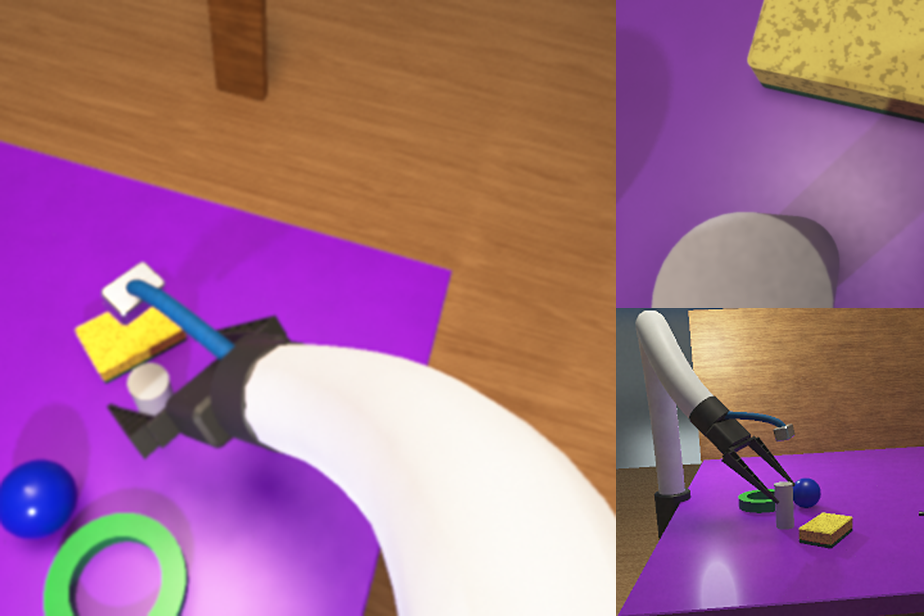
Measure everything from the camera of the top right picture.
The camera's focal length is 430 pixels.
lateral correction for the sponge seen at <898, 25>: Right
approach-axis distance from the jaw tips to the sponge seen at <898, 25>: 8.0 cm
